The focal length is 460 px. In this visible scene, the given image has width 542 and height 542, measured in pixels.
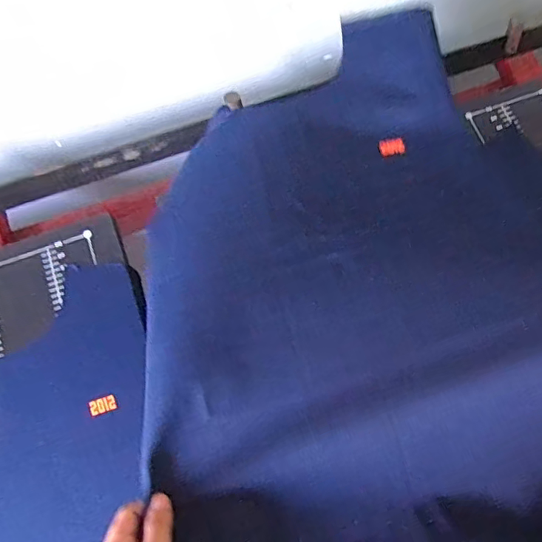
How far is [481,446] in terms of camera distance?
0.42m

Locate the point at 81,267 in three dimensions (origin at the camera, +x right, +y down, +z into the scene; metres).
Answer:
(-0.270, 0.006, 0.776)

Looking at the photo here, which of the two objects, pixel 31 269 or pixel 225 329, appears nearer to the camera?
pixel 225 329

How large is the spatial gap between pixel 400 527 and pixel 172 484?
0.721ft

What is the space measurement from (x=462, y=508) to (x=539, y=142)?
2.045ft

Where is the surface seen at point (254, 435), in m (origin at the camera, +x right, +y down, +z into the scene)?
(-0.013, 0.162, 0.440)

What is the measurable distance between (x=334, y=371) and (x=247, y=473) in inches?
5.05

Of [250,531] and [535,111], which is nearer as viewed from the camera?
[250,531]

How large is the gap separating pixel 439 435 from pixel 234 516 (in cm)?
21.4

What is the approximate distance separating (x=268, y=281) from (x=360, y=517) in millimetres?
256

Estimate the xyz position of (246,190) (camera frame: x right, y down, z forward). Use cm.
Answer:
(-2.1, -9.1, 60.4)

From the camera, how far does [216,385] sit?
46.2cm

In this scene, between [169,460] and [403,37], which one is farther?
[403,37]

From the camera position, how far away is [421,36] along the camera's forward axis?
2.219 ft

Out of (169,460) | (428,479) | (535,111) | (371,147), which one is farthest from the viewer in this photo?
(535,111)

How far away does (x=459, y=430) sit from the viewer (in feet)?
1.42

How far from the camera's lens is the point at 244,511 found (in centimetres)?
41.7

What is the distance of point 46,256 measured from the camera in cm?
79.0

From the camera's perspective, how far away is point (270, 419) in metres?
0.45

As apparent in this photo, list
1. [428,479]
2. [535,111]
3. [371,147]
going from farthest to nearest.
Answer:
[535,111] > [371,147] > [428,479]

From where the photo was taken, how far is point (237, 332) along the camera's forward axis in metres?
0.48

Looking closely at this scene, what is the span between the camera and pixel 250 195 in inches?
23.54

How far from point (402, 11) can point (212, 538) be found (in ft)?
2.36
